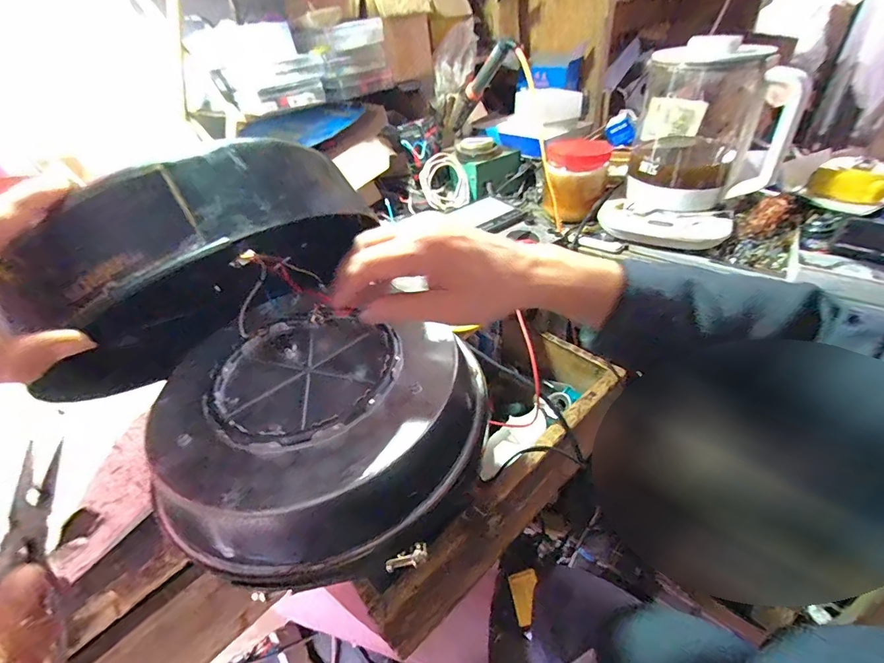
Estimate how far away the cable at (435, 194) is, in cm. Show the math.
Endpoints: (444, 152), (444, 211)
Real size ≈ 10.7 cm
Size in pixels = 211 − 152 = 59 px
Focal length ≈ 420 px
Distance = focal length × real size ÷ size in pixels = 420 × 10.7 ÷ 59 = 76.2 cm
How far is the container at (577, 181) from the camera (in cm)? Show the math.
Endpoints: (576, 137), (576, 223)
Real size ≈ 13.7 cm
Size in pixels = 223 − 137 = 86 px
Distance = focal length × real size ÷ size in pixels = 420 × 13.7 ÷ 86 = 66.9 cm
